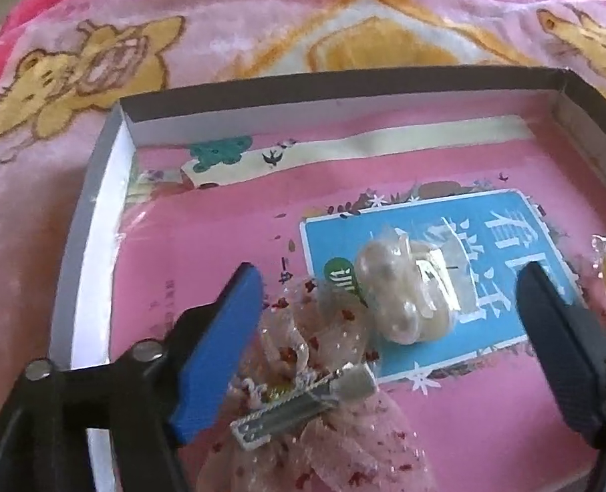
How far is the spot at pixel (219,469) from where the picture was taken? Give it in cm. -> approximately 11.9 centimetres
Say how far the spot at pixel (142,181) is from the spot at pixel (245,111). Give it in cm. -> approximately 7.2 centimetres
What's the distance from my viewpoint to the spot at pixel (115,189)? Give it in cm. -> approximately 20.0 centimetres
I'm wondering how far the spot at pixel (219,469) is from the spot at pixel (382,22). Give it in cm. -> approximately 36.9 centimetres
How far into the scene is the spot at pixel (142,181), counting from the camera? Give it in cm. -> approximately 21.9 centimetres
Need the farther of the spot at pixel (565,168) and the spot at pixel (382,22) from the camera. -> the spot at pixel (382,22)
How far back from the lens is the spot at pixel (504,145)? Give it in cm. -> approximately 22.8 centimetres
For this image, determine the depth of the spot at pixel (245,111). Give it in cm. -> approximately 22.7 centimetres
